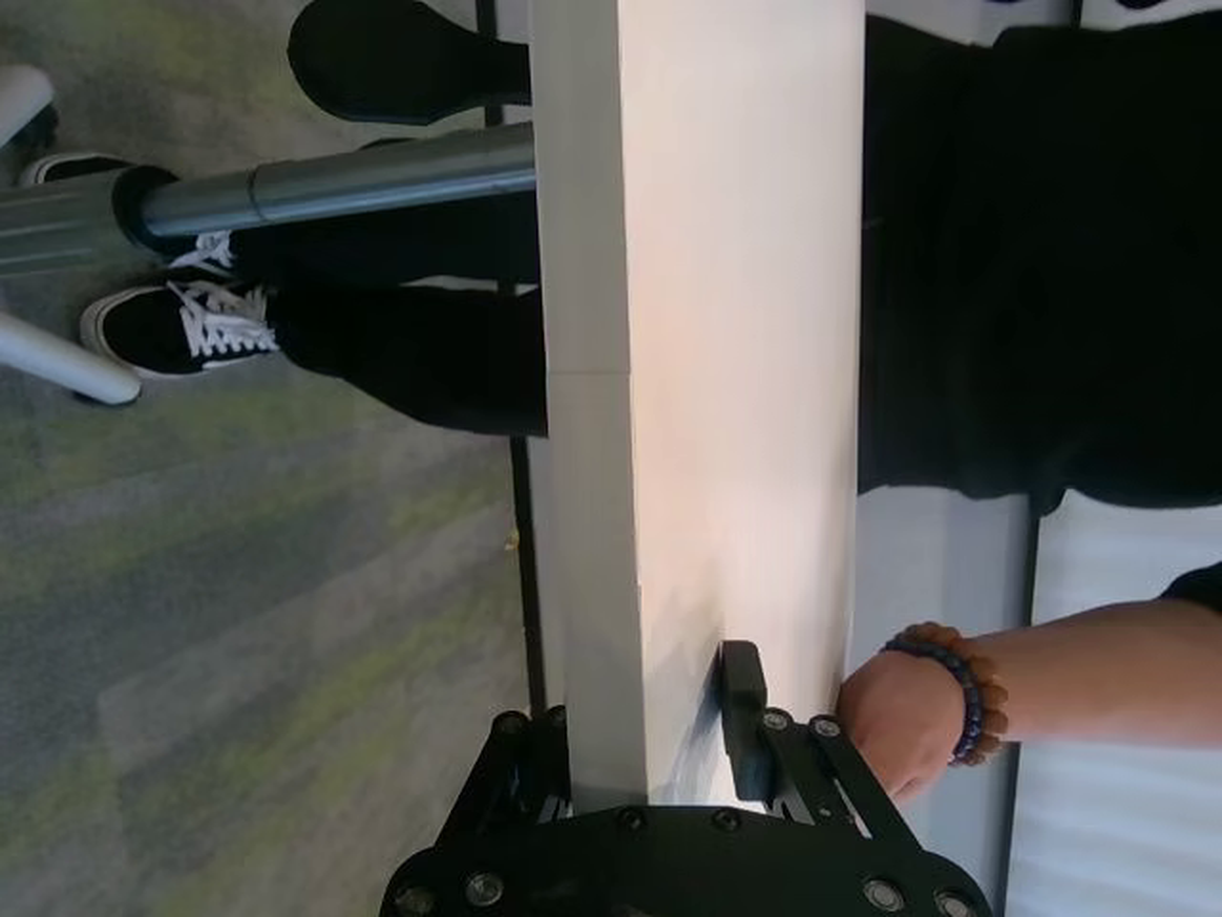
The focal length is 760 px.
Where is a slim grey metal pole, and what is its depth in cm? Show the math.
Pixel: (472, 163)
Edge pixels: (334, 156), (343, 215)
Span in the image = √((343 − 334)² + (215 − 156)²) = 60 px
True span ≈ 2.7 cm
Depth = focal length × true span ÷ span in the image = 760 × 2.7 ÷ 60 = 34.2 cm
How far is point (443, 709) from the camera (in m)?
1.452
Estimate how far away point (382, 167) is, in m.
0.343
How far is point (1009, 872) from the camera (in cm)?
136.5
